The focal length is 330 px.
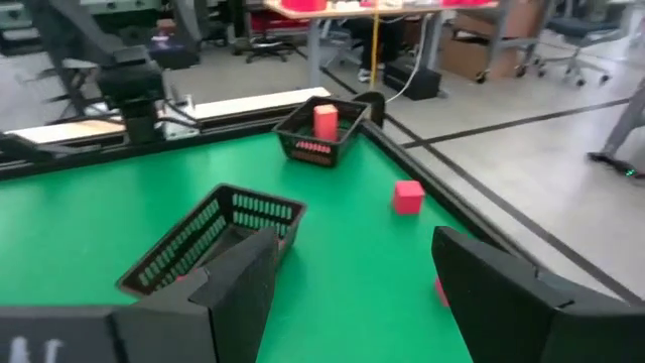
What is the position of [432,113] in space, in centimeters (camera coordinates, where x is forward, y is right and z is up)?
(272.3, 90.9, 58.2)

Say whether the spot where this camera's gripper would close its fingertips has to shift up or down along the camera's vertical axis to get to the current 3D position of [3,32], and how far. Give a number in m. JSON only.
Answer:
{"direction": "up", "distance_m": 0.134}

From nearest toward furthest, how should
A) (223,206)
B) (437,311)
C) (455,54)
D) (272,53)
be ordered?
(437,311)
(223,206)
(455,54)
(272,53)

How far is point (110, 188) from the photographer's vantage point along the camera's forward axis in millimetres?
455

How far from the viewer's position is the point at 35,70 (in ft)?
6.92

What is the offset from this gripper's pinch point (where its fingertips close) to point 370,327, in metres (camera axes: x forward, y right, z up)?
(0.184, 0.031, -0.112)

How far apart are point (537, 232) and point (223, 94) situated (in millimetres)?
2614

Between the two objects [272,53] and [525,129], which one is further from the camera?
[272,53]

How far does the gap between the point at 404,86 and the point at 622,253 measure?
2030 millimetres

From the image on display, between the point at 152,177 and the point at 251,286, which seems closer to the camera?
the point at 251,286

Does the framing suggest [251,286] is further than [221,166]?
No

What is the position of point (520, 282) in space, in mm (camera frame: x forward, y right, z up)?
(66, 40, -20)

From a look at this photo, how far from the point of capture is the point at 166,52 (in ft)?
11.09

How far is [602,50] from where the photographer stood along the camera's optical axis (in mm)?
4211

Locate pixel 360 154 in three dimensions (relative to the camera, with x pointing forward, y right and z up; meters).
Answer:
(0.536, 0.059, 0.046)

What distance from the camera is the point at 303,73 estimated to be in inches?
135.21

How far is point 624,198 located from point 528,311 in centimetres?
241.1

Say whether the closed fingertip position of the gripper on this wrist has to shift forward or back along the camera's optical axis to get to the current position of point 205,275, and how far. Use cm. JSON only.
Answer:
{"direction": "back", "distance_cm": 4.0}

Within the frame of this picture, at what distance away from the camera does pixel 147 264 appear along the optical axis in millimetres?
289

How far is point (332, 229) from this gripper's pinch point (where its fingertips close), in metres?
0.29

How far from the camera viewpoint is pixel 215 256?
1.168ft

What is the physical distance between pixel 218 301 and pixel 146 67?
1.681 feet

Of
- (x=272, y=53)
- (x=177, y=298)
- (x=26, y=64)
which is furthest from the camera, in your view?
(x=272, y=53)

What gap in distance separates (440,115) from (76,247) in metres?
2.71

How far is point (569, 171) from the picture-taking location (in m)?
2.03

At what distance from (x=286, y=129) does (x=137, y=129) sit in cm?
23.4

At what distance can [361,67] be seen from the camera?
10.518ft
